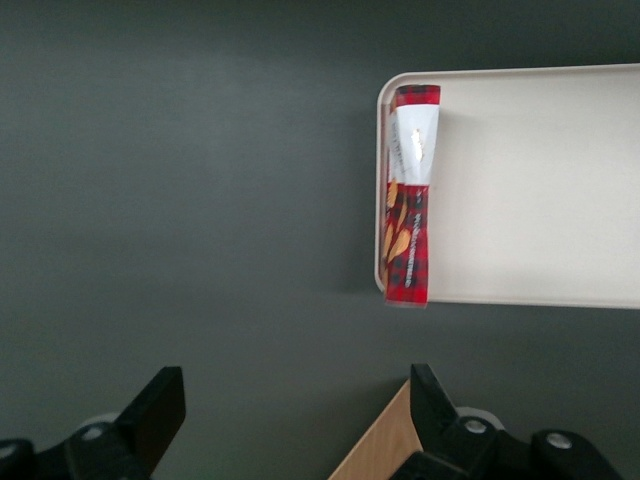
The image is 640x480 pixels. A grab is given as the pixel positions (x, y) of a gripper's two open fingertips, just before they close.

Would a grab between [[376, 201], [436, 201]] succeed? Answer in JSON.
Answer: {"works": true}

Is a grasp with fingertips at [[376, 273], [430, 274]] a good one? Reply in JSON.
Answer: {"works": false, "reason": "off_balance"}

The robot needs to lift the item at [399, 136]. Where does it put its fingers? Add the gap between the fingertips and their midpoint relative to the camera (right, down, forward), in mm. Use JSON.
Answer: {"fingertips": [[378, 198], [435, 199]], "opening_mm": 63, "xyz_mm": [93, -51, 432]}

